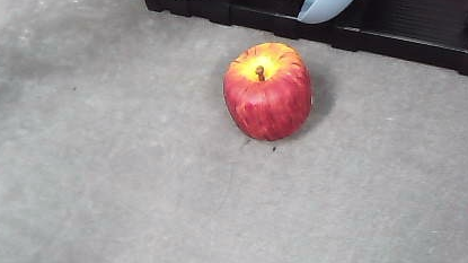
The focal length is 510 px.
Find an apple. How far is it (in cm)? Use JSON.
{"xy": [268, 90], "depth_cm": 38.2}
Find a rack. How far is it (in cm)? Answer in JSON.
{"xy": [409, 6], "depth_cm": 45.8}
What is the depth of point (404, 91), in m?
0.429
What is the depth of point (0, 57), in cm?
55.2
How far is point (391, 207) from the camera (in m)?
0.388
